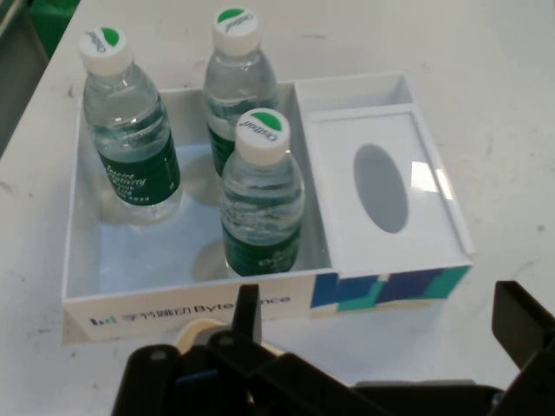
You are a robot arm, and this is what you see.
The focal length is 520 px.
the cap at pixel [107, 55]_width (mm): 29
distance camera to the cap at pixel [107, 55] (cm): 33.5
